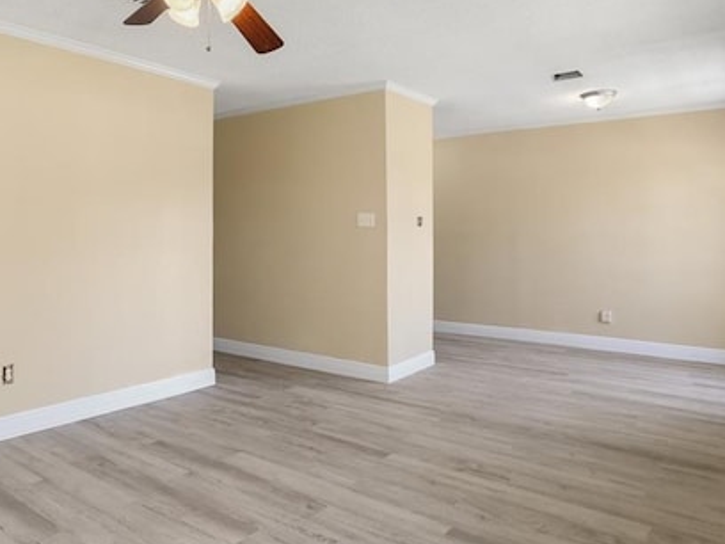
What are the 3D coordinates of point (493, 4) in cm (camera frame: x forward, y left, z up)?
(313, -68, 143)

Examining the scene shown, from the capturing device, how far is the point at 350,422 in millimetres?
3905

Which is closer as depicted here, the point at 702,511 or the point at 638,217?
the point at 702,511

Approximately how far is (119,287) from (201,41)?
1784mm

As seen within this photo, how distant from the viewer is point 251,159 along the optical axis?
219 inches

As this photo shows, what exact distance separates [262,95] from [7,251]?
261 centimetres

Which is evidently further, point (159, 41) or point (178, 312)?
point (178, 312)

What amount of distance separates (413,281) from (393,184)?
937mm

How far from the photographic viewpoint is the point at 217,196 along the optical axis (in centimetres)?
579

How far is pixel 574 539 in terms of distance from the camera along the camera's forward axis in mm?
2536

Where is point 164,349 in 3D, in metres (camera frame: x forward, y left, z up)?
(4.30, 1.53, -0.60)

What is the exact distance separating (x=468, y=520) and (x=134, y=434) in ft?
6.71

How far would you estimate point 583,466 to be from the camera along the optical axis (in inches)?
131

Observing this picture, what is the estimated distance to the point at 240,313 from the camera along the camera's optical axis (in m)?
5.76

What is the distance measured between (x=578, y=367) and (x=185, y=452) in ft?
12.7

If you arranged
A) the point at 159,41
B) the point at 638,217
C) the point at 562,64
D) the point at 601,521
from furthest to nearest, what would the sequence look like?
1. the point at 638,217
2. the point at 562,64
3. the point at 159,41
4. the point at 601,521

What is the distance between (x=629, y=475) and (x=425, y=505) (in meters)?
1.17

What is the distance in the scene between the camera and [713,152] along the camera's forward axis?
234 inches

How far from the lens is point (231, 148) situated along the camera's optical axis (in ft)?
18.7

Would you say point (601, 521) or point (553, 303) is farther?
point (553, 303)

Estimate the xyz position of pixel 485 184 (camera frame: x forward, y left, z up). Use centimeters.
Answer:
(711, -144, 106)

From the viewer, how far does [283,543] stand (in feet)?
7.75

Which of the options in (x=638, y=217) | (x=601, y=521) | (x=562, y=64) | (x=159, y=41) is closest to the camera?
(x=601, y=521)
